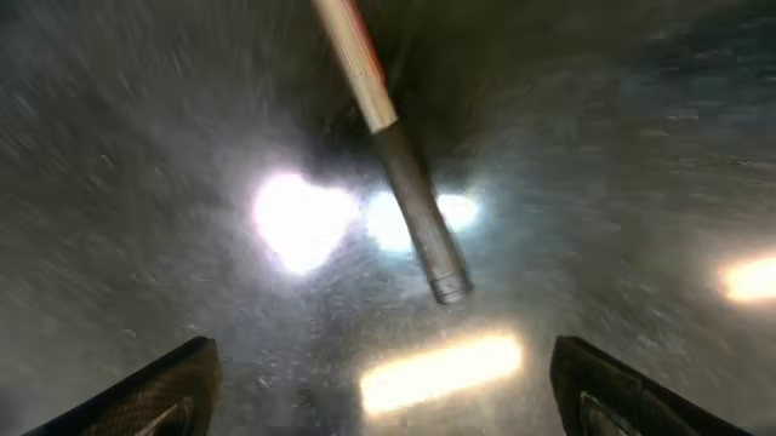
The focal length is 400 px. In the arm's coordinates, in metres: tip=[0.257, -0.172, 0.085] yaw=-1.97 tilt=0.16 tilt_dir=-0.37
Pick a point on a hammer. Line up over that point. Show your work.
Hammer: pixel (410, 218)
Going straight down, the gripper lands at: (390, 233)
Gap right in the picture ≈ 0.009 m
Gap up in the picture ≈ 0.007 m
Picture right, in the arm's axes = (cos(yaw), sin(yaw)) = (cos(-1.97), sin(-1.97)) = (-0.389, -0.921)
Picture up, in the arm's axes = (-sin(yaw), cos(yaw)) = (0.921, -0.389)
Move = gap right × picture right + gap up × picture up = 0.009 × (-0.389, -0.921) + 0.007 × (0.921, -0.389) = (0.003, -0.011) m
Goal = tip + move = (0.257, -0.172) + (0.003, -0.011) = (0.260, -0.183) m
Length of the move = √(0.003² + (-0.011)²) = 0.011 m
Already lined up (within 0.02 m)? 0.011 < 0.02, so yes
